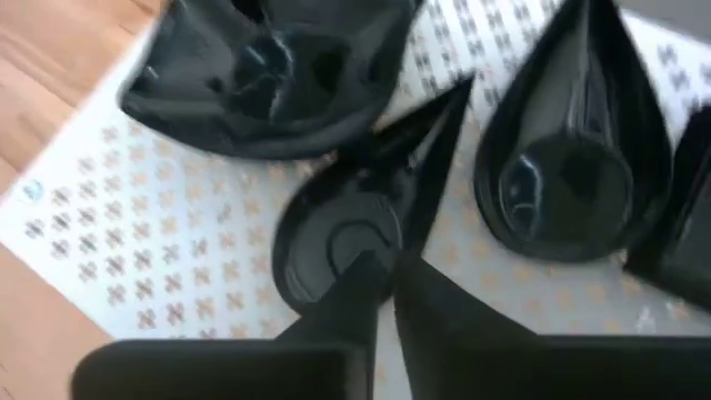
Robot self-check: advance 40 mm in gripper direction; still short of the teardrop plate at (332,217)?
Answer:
No
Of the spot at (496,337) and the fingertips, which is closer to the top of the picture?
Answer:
The fingertips
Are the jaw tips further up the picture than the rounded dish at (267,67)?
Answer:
No
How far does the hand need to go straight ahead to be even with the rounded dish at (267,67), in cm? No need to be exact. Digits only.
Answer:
3
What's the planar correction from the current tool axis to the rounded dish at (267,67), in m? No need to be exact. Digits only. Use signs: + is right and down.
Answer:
[-0.04, -0.06]
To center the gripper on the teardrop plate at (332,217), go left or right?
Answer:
left
